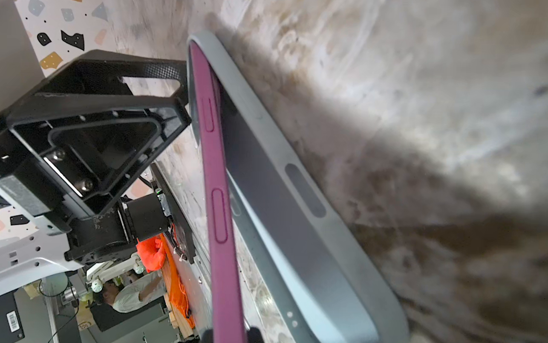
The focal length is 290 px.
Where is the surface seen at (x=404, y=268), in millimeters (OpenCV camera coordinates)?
(35, 25, 85)

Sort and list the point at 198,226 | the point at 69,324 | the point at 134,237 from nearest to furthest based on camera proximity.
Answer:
the point at 198,226 < the point at 134,237 < the point at 69,324

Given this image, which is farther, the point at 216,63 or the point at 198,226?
the point at 198,226

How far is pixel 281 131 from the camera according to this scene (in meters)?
0.12

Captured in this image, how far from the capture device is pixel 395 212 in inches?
3.22

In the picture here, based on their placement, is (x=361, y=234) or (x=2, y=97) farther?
(x=2, y=97)

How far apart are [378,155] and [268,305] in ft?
0.47

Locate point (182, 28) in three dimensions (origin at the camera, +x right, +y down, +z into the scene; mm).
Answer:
(-59, -85, 179)

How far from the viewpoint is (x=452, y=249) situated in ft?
0.23

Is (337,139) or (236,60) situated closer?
(337,139)

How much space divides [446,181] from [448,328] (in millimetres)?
37

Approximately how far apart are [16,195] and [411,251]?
17.7cm

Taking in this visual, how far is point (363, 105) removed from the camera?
0.08 metres

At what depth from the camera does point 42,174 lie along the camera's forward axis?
5.31 inches

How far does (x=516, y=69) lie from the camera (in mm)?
53

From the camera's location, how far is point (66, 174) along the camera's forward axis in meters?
0.14

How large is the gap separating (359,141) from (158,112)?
0.317 ft

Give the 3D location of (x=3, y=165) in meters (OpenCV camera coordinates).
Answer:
(-0.135, -0.003, 0.125)

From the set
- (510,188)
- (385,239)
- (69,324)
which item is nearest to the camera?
(510,188)

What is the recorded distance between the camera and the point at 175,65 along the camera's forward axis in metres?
0.16

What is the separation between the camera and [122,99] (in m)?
0.13

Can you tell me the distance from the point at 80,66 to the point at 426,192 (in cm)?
19.0

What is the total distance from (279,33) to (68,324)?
1081 mm
